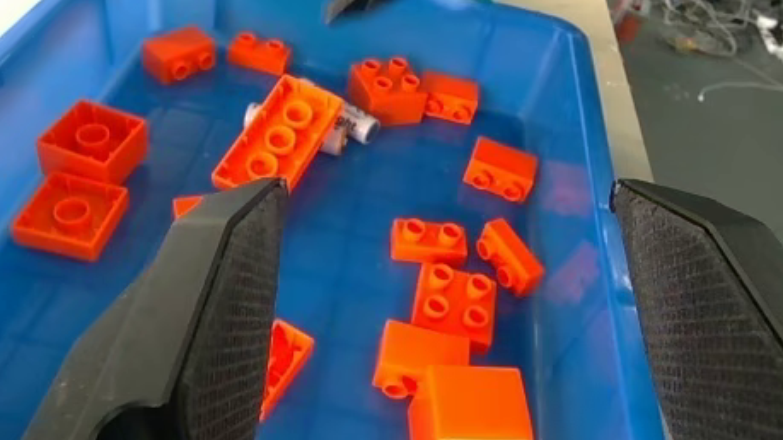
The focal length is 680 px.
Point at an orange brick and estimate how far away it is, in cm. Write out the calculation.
Position in the image: (410, 347)
Opposite edges: (415, 391), (429, 330)
Apparent size = √((429 - 415)² + (391 - 330)²) = 63 px
Real size ≈ 2.0 cm
Depth = focal length × real size / apparent size = 680 × 2.0 / 63 = 21.6 cm
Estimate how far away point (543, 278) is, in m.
0.261
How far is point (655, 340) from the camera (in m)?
0.087
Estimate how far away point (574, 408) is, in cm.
20.7
